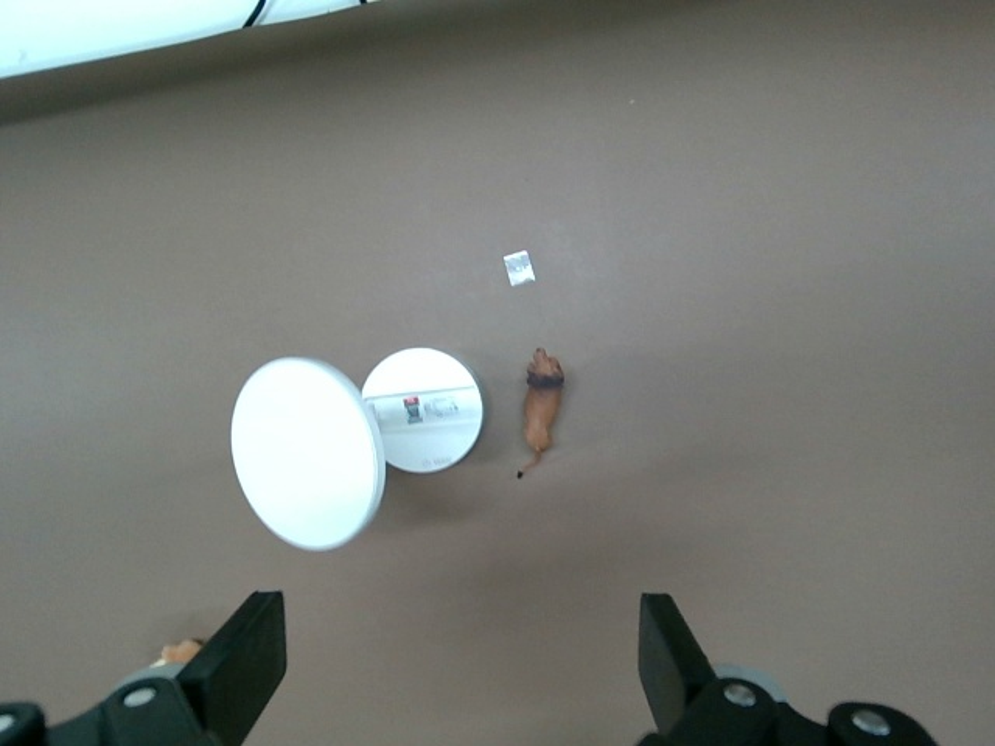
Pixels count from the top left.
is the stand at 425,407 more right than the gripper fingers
no

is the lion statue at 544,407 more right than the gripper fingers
yes

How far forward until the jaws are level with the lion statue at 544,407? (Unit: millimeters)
384 mm

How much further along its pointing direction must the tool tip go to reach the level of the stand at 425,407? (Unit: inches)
16.2 in

